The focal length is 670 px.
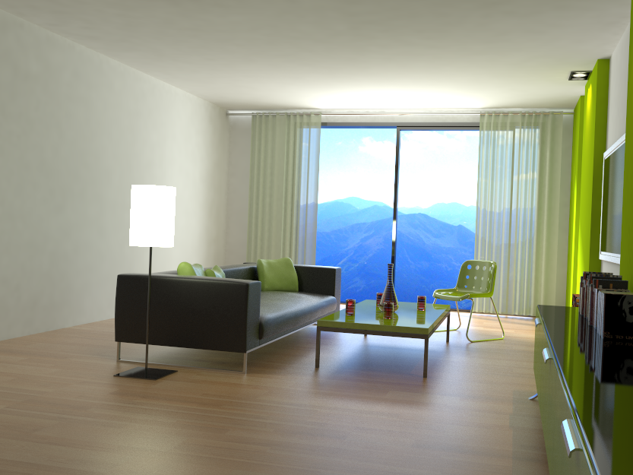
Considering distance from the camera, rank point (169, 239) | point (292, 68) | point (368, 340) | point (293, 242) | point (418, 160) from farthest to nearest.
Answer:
1. point (418, 160)
2. point (293, 242)
3. point (292, 68)
4. point (368, 340)
5. point (169, 239)

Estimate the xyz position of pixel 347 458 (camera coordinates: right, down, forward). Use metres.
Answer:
(0.14, 0.97, 2.96)

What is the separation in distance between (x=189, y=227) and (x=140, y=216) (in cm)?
425

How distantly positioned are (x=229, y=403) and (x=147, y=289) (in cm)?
132

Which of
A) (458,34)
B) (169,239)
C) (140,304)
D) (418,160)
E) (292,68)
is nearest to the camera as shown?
(169,239)

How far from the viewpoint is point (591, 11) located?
472 cm

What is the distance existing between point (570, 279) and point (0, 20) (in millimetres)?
6388

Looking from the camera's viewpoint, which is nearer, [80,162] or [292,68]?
[80,162]

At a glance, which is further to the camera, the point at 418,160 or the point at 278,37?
the point at 418,160

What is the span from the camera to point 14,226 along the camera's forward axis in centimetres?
565

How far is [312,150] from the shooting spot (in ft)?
30.1

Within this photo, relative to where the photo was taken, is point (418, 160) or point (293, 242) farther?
point (418, 160)

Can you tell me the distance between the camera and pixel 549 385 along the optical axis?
99.3 inches

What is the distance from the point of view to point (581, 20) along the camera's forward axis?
4939mm

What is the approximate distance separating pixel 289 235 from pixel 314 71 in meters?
2.87

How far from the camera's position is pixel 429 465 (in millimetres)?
2902

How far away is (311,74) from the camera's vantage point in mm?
7127

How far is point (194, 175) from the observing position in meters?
8.67

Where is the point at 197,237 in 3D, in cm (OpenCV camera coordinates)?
(-155, 0, 883)

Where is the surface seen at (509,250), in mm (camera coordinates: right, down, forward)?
(2447, 164, 8448)

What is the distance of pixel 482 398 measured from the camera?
13.5 feet

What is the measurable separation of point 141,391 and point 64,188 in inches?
113

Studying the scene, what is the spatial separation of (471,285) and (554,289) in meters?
2.00
